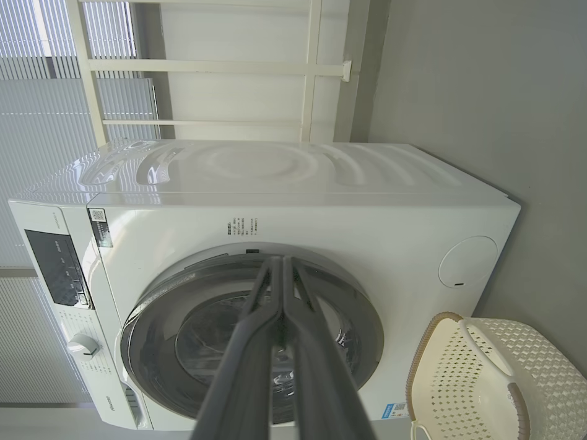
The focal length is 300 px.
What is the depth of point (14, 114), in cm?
108.0
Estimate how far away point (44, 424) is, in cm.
165.3
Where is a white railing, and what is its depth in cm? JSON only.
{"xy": [310, 69], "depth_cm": 106.7}
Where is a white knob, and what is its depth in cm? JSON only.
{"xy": [82, 346], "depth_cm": 48.4}
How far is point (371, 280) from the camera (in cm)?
46.4
